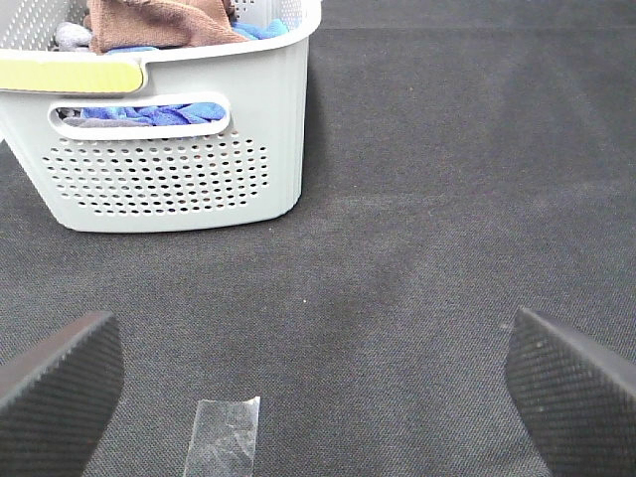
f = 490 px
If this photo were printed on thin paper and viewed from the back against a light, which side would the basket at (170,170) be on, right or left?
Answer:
right
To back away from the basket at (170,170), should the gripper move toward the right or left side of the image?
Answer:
right
